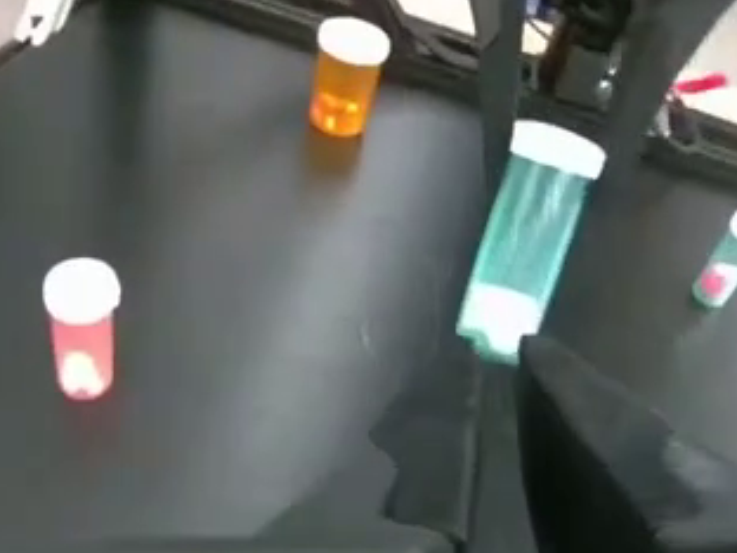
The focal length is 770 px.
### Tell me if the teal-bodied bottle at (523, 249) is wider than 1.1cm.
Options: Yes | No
Yes

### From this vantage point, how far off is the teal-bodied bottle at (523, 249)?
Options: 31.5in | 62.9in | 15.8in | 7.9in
7.9in

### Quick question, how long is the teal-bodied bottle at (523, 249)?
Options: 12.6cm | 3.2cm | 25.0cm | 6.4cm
6.4cm

